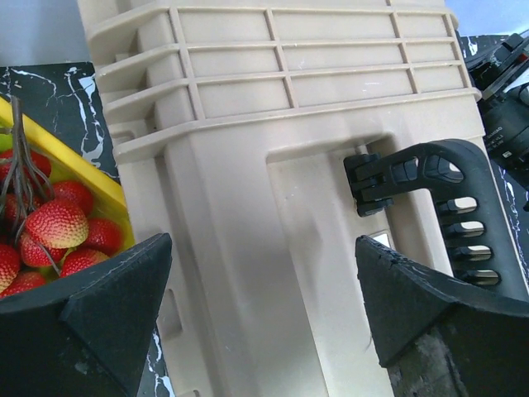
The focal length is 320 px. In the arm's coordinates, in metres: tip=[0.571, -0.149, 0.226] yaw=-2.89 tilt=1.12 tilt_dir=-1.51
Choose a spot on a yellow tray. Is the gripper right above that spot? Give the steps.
Yellow tray: pixel (69, 165)
Spot straight below the gripper: (261, 243)
Gap right in the image ≈ -0.109 m
Gap up in the image ≈ 0.068 m
Image right, in the arm's axes = (cos(yaw), sin(yaw)) = (cos(-2.89), sin(-2.89)) = (-0.969, -0.249)
Image up, in the arm's axes = (-sin(yaw), cos(yaw)) = (0.249, -0.969)
Move = gap right × image right + gap up × image up = -0.109 × (-0.969, -0.249) + 0.068 × (0.249, -0.969) = (0.123, -0.039) m
Target = tip + move = (0.571, -0.149) + (0.123, -0.039) = (0.694, -0.188) m
Distance to move = √(0.123² + (-0.039)²) = 0.129 m
Lined up (within 0.02 m)? 0.129 ≥ 0.02, so no
